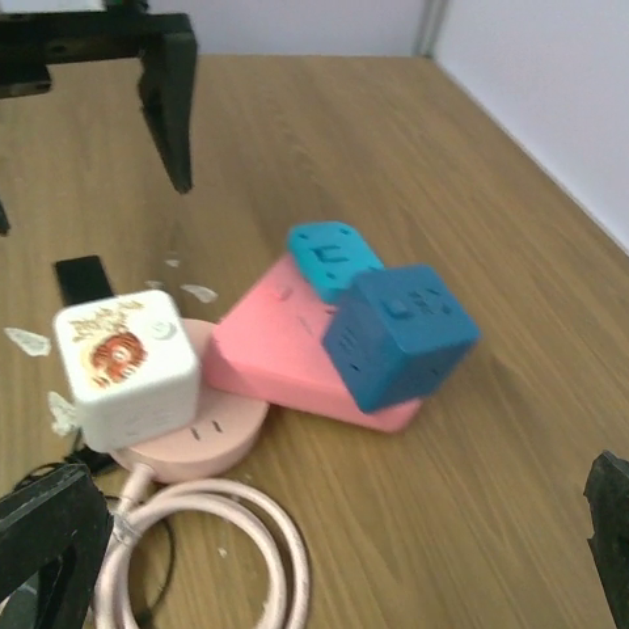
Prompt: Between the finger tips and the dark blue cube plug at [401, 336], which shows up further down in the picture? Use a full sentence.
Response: The finger tips are further down in the picture.

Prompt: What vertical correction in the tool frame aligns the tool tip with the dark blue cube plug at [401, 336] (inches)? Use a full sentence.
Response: The up/down offset of the dark blue cube plug at [401, 336] from the tool axis, in the end effector's frame, is 2.1 inches down.

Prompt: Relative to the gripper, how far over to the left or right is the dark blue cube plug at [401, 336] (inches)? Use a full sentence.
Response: Relative to the jaws, the side-to-side position of the dark blue cube plug at [401, 336] is 1.1 inches to the right.

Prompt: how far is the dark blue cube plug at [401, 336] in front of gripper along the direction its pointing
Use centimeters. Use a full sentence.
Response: Depth-wise, along the approach, the dark blue cube plug at [401, 336] lies in front of the fingers by 16.0 centimeters.

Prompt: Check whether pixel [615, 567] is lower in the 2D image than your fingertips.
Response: Yes.

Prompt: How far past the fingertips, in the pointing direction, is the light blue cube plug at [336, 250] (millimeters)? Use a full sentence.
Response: The gripper's remaining advance to be level with the light blue cube plug at [336, 250] is 271 millimeters.

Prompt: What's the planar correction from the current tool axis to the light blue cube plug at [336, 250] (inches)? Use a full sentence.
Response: To line the gripper up with the light blue cube plug at [336, 250] in its own frame, it should move 0.2 inches to the left and 1.8 inches down.

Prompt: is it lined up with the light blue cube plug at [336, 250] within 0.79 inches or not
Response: no

